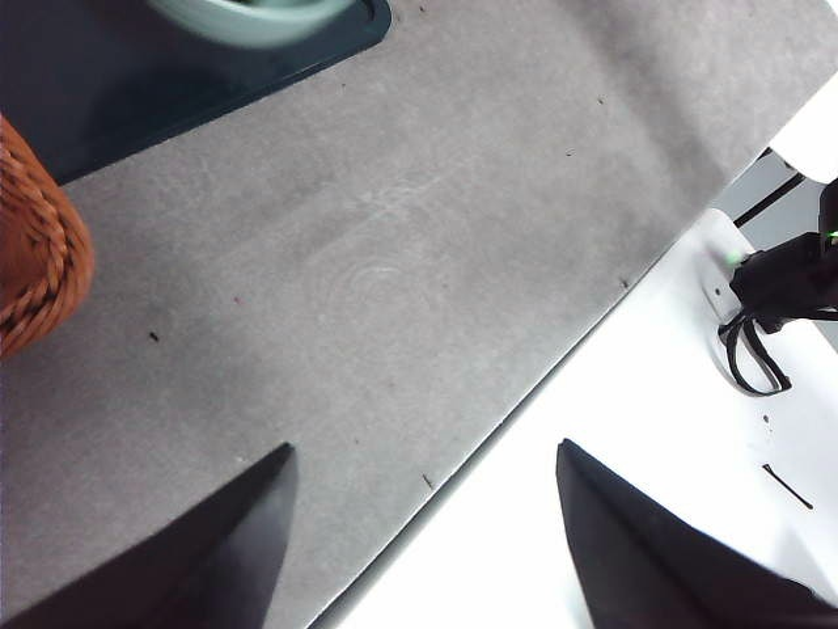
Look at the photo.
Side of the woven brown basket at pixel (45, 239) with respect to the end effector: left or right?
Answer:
left
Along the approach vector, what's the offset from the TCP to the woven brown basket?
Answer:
4.4 inches
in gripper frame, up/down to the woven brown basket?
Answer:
0.8 inches up
